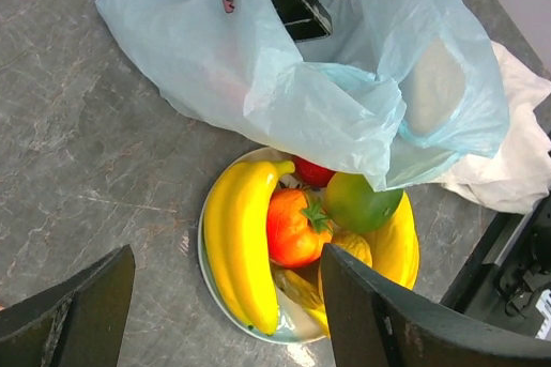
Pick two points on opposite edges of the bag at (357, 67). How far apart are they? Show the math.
True span ≈ 33.0 cm
Opposite edges: (138, 67), (498, 67)
Span in the image = 498 - 138 = 360 px
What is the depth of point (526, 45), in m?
0.66
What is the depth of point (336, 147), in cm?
31.7
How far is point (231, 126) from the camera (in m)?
0.36
